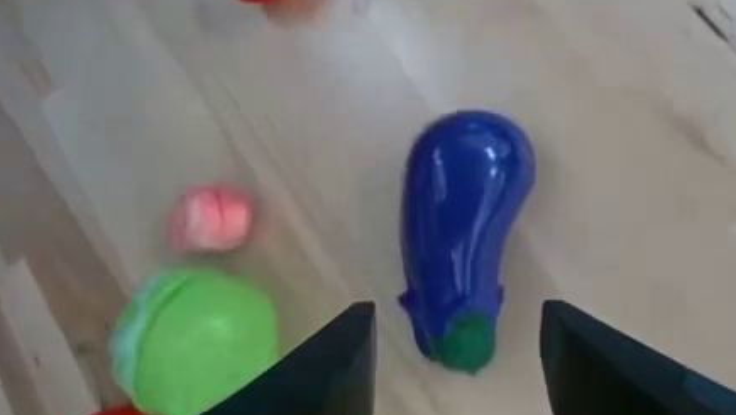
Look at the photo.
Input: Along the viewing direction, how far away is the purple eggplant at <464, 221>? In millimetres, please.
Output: 147 mm
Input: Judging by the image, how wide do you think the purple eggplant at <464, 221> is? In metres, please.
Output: 0.029 m
